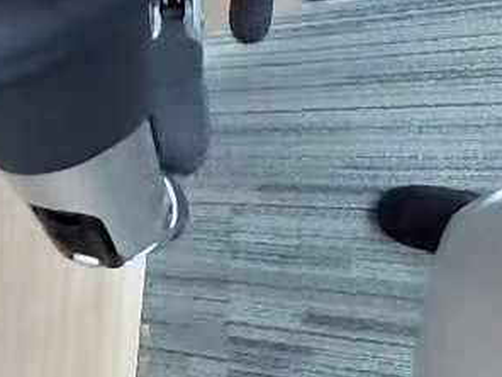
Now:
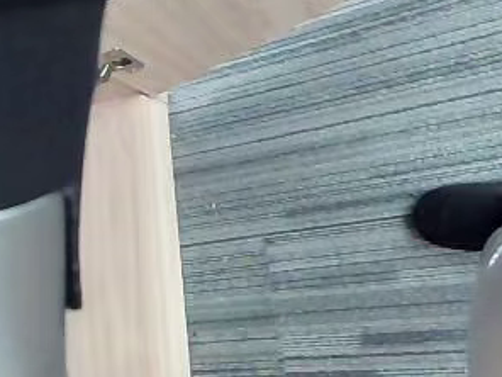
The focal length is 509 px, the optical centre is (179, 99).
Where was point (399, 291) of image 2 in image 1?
[349, 279]
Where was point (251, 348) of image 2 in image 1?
[200, 308]
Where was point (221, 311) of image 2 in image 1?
[179, 269]
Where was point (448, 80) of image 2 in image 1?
[439, 86]
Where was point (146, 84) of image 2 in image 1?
hidden
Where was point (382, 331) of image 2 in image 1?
[325, 313]
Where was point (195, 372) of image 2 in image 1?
[145, 321]
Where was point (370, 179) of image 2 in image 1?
[344, 168]
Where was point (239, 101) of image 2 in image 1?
[233, 71]
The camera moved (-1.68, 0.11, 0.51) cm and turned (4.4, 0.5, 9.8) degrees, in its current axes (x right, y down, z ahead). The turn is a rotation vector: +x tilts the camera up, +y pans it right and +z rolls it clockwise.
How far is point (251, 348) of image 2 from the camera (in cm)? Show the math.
In image 1: (200, 308)
Lens distortion: small
Without the rotation = (200, 308) rotated by (-4.4, -0.5, -9.8) degrees = (236, 348)
Parallax in x = 236 - 251 = -15 px
Pixels from centre = 236 - 179 = 57 px
Depth = (focal length * move right - pixels from centre * move ahead) / parallax = (509 * (-1.68) - 57 * 0.51) / (-15) = (-855.12 - 29.07) / (-15) = -884.19 / (-15) = 58.9 cm
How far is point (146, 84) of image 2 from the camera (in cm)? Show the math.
In image 1: hidden, so can't triangulate
Estimated depth: about 68.3 cm
